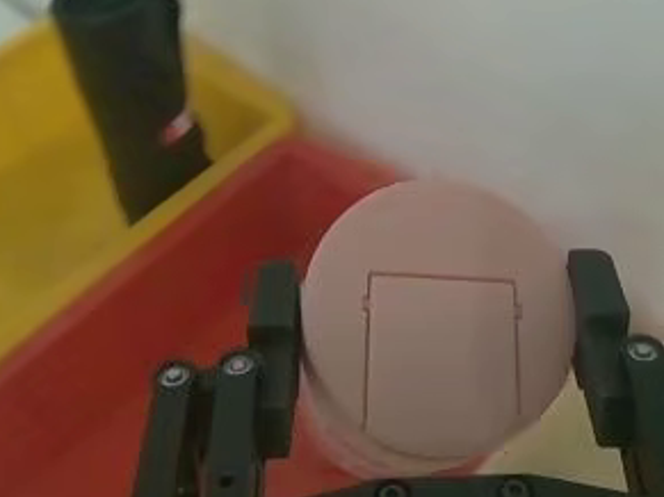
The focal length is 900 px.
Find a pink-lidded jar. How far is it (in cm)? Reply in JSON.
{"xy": [432, 343], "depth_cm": 15.8}
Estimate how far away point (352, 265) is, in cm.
16.3
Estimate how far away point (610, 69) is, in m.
0.324
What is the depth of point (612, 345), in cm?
15.8
